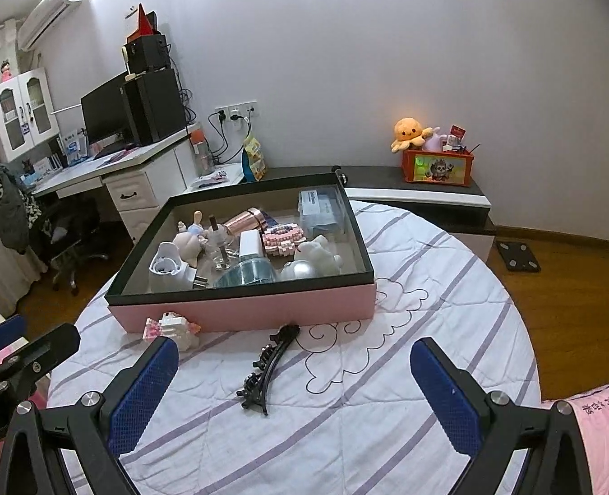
Estimate the camera's range to point (440, 365). Round it.
=> 8 centimetres from the camera.
Guess how far point (454, 225) is from the lens. Round it.
=> Roughly 111 centimetres from the viewpoint.
Point (120, 191) is how far from the camera? Round it.
=> 112 centimetres.
